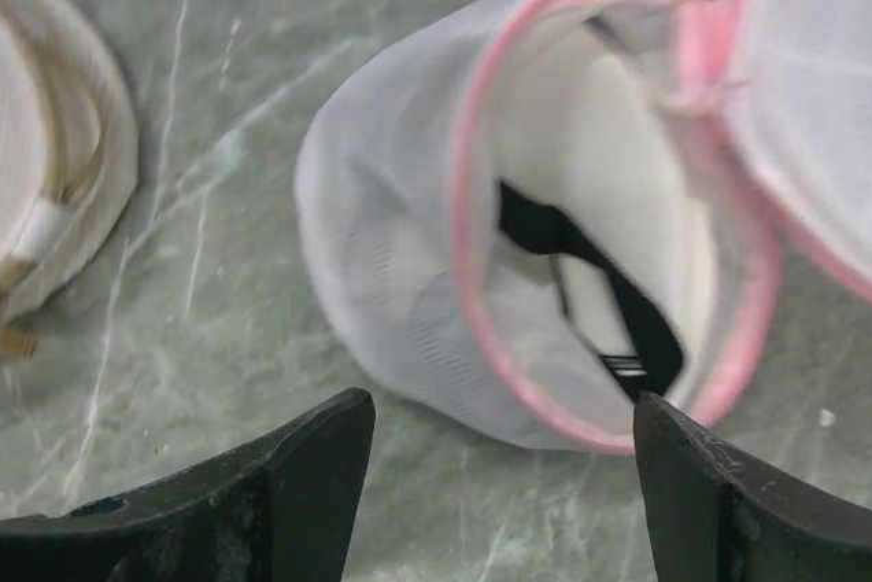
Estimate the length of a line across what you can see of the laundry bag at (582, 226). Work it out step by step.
Physical span ≈ 18.1 cm
Opposite edges: (300, 226), (768, 226)
Span in pixels = 768 − 300 = 468 px
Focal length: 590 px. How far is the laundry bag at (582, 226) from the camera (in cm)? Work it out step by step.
Distance from the camera = focal length × physical span / span in pixels = 590 × 18.1 / 468 = 22.8 cm
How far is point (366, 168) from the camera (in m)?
0.208
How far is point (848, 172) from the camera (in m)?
0.184
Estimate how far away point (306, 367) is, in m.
0.272
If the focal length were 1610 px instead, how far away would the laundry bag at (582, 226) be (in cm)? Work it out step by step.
Distance from the camera = focal length × physical span / span in pixels = 1610 × 18.1 / 468 = 62.3 cm
